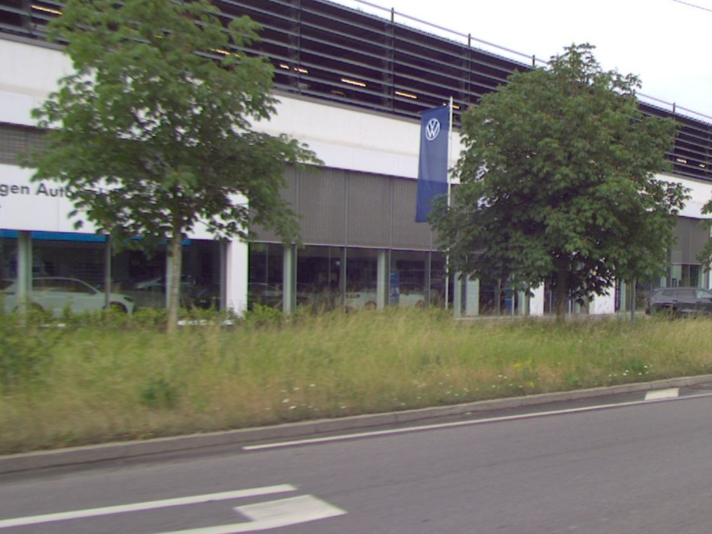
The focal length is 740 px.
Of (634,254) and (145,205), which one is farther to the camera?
(634,254)

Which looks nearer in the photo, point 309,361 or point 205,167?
point 309,361

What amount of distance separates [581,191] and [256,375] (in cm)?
1073

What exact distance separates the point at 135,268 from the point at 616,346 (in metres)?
45.3

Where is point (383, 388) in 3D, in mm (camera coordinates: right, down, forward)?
(385, 1556, 9798)

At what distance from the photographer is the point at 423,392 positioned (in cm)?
960

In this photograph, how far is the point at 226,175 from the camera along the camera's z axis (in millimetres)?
13848

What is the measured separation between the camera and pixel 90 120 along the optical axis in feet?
42.7

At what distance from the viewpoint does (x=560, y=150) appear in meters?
16.6

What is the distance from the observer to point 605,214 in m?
16.2

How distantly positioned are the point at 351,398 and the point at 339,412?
0.50m

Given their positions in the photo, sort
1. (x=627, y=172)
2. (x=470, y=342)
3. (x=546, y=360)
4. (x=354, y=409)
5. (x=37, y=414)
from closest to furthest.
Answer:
(x=37, y=414)
(x=354, y=409)
(x=546, y=360)
(x=470, y=342)
(x=627, y=172)

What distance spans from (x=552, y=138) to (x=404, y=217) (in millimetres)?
16130

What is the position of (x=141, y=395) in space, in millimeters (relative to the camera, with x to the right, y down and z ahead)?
(-2286, 1346, 8271)

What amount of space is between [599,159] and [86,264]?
110 feet

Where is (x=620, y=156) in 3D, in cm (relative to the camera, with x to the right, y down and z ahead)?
(636, -255, 1724)

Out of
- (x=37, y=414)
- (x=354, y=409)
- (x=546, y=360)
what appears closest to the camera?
(x=37, y=414)

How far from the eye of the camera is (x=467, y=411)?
9320 millimetres

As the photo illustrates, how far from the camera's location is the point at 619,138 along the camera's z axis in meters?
18.9

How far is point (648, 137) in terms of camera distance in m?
17.5

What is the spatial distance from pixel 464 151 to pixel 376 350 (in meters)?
9.36

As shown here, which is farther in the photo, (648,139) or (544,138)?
(648,139)

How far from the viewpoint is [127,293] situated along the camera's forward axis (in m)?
31.0
